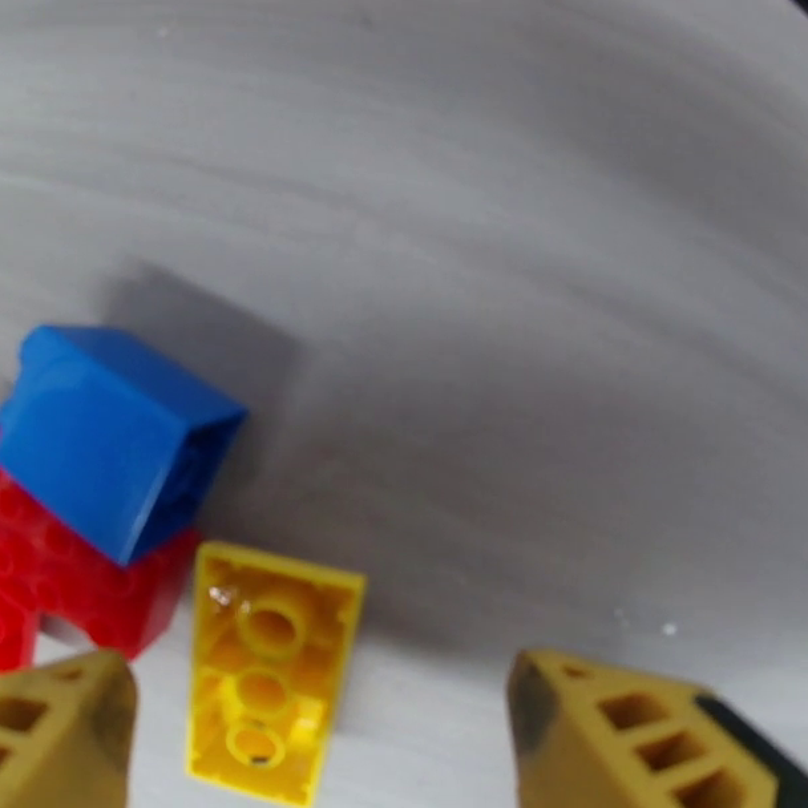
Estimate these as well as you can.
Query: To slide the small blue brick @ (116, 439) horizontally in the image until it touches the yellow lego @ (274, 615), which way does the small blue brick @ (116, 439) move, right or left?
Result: right
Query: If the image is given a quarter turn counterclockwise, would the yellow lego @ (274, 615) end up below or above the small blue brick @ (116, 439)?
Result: above
